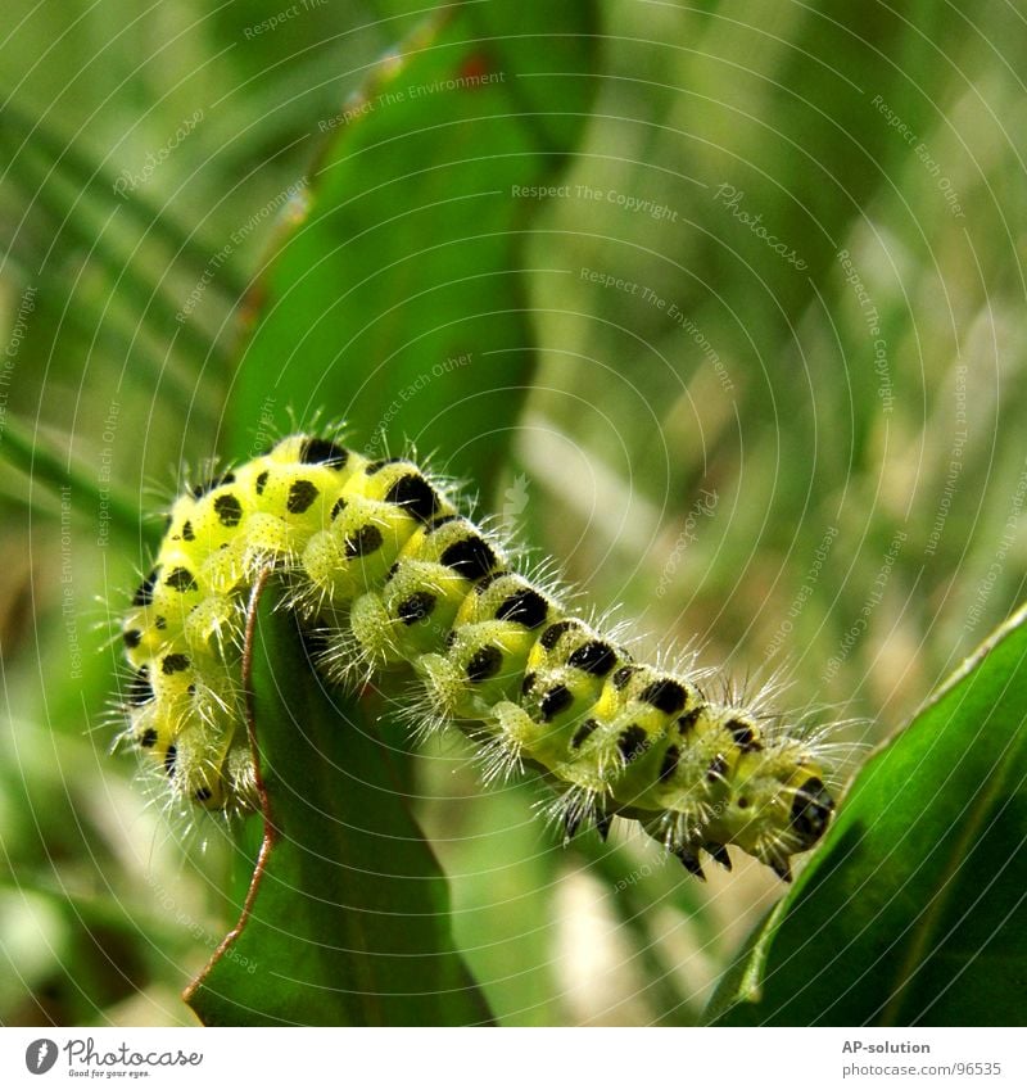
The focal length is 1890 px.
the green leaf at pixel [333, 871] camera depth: 1.8in
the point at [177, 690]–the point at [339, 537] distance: 0.2in
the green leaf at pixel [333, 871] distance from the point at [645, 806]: 0.3in
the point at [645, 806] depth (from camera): 1.9in
